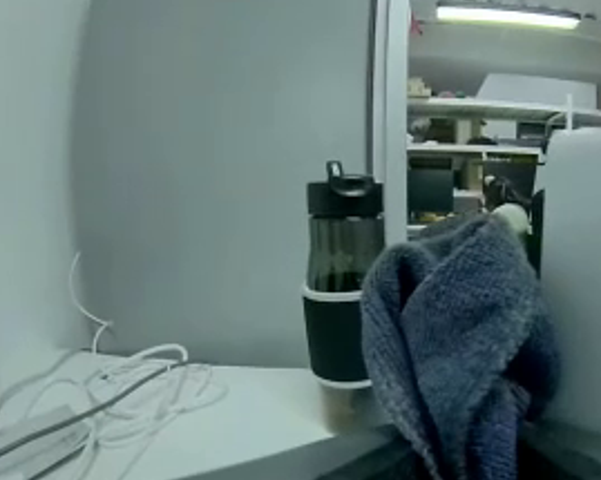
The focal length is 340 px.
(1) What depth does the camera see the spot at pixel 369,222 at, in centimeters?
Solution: 30.7 cm
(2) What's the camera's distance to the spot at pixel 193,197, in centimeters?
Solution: 56.2 cm
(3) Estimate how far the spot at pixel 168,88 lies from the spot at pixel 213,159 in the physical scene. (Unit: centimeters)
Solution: 13.8 cm
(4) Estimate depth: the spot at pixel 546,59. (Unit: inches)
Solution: 104.4 in
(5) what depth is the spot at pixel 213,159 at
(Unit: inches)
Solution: 21.6 in
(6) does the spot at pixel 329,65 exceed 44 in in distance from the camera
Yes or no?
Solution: No
